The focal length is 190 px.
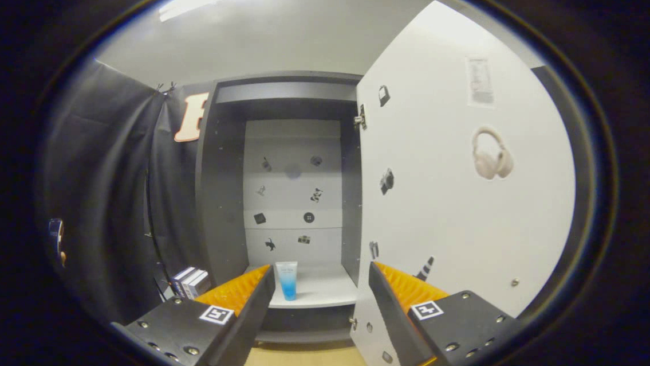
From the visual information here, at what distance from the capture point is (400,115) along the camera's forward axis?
0.771ft

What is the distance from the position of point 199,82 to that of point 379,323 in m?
1.38

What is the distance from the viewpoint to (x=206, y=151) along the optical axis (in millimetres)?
347

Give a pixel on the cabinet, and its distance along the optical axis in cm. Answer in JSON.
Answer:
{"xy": [221, 169], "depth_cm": 43.3}

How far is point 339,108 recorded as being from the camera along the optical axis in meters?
0.48

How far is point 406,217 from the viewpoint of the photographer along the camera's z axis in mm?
225

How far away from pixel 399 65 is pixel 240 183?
22.81 inches

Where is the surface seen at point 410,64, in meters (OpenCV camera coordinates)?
(0.116, -0.188, 0.188)

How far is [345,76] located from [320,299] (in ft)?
2.02

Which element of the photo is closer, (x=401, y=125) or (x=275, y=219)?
(x=401, y=125)

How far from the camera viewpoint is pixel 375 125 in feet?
1.04

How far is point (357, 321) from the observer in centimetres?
34.1

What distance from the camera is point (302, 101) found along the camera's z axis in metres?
0.41

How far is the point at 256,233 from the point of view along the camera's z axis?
1.950 feet

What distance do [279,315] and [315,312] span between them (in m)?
0.13

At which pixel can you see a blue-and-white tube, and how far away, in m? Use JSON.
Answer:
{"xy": [287, 280], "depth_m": 0.374}

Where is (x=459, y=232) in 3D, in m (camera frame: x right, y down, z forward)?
(0.122, 0.049, 0.132)

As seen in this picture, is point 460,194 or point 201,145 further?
point 201,145

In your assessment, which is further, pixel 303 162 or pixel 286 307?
pixel 303 162
